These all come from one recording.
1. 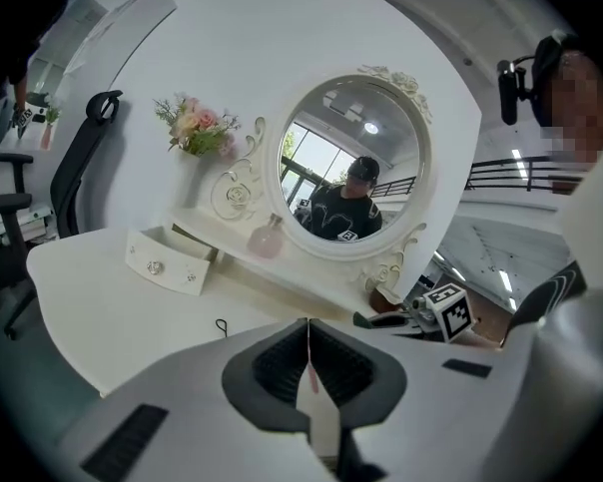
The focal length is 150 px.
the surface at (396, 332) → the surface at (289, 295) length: 31 cm
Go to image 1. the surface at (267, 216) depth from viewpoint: 42 cm
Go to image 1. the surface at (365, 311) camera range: 38 cm
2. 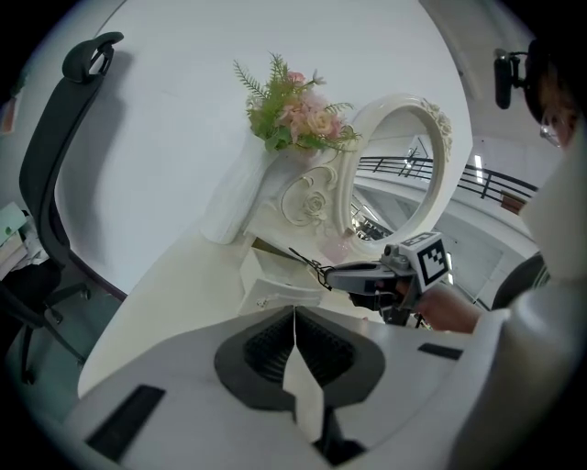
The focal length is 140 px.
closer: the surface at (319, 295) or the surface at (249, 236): The surface at (319, 295)
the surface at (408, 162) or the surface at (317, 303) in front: The surface at (317, 303)
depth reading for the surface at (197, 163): 27 cm
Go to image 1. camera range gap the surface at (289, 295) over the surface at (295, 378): 35 cm
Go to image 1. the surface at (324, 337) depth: 8 cm
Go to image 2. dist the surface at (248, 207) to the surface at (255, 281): 18 cm
